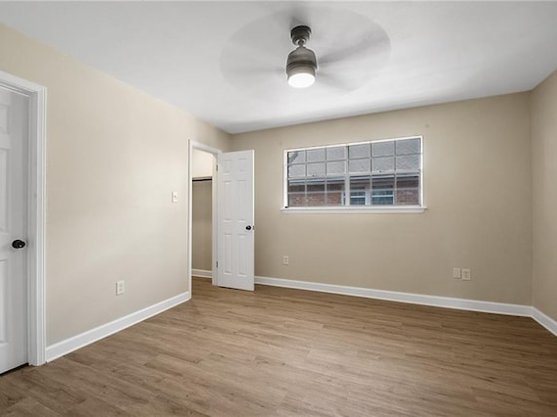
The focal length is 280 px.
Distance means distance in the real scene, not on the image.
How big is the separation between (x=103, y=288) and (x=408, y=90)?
373 centimetres

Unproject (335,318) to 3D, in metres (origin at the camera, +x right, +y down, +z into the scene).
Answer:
(0.62, 1.21, 3.10)

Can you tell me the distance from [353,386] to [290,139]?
3.35 meters

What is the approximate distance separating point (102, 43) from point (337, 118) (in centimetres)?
295

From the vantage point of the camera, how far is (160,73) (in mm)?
2627

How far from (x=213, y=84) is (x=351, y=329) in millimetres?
2858

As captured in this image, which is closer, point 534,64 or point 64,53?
point 64,53

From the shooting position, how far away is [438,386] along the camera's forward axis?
1.92m

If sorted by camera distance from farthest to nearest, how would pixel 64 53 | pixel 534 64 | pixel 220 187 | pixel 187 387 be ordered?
pixel 220 187
pixel 534 64
pixel 64 53
pixel 187 387

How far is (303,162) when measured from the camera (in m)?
4.35

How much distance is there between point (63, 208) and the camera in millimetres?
2228

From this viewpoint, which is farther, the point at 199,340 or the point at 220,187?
the point at 220,187

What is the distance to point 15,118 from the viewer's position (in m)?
1.99

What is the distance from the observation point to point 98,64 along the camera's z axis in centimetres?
242

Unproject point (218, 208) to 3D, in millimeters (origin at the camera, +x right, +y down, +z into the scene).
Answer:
(-960, 8, 4379)

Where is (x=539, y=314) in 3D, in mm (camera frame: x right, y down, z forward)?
(2723, 1112, 3071)

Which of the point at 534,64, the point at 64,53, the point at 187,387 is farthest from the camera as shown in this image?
the point at 534,64

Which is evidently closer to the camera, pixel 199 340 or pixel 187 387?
pixel 187 387

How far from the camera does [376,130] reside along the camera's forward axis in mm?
3849

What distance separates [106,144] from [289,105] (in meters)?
2.11

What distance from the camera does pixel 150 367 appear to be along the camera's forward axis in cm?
205

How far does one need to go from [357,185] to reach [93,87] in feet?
10.8

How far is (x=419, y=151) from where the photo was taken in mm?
3724
